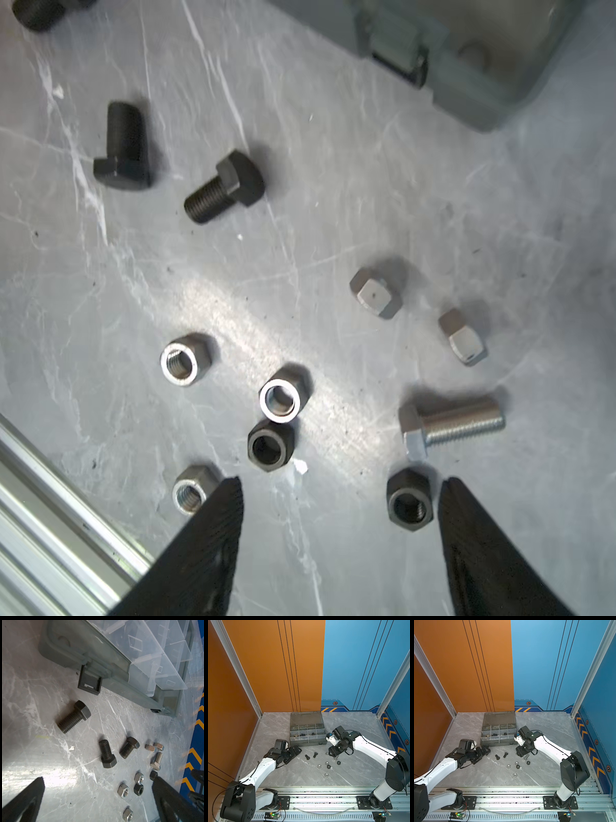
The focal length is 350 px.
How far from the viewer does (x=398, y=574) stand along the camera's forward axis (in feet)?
0.657

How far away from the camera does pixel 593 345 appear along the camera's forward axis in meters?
0.155

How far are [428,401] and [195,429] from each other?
14.2 cm

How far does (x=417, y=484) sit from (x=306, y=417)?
0.068 meters

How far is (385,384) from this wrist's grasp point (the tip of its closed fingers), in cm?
9.8

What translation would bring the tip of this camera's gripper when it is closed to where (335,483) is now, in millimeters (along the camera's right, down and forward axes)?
(9, 47, 108)

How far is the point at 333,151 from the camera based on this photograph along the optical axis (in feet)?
0.577

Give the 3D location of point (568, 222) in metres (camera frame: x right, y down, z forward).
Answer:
(0.123, -0.038, 0.151)

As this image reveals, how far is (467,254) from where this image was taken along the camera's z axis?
0.165 meters

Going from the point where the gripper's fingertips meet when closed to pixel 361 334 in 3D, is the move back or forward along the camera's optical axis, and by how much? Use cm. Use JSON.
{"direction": "forward", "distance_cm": 9.0}

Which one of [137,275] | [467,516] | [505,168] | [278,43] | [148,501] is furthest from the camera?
[148,501]

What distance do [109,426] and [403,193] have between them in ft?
0.748

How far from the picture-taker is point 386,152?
6.64 inches

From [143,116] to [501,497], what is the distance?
0.277 m

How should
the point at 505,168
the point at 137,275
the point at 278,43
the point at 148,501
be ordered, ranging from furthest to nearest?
the point at 148,501
the point at 137,275
the point at 278,43
the point at 505,168

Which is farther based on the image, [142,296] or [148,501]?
[148,501]

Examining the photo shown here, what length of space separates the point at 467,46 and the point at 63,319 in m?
0.273

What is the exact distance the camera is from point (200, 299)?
20.9cm

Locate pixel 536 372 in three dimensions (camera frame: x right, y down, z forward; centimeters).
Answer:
(11.5, 3.0, 16.4)

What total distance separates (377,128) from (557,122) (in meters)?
0.082

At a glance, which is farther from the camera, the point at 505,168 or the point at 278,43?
the point at 278,43

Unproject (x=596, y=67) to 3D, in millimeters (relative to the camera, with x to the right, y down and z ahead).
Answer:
(128, -100, 139)

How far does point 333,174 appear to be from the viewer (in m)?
0.178

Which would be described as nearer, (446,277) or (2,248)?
(446,277)

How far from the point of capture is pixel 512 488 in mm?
175

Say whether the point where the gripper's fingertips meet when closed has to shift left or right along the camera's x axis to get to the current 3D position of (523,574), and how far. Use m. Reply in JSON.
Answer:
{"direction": "right", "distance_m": 0.031}

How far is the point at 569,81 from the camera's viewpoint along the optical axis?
0.142 m
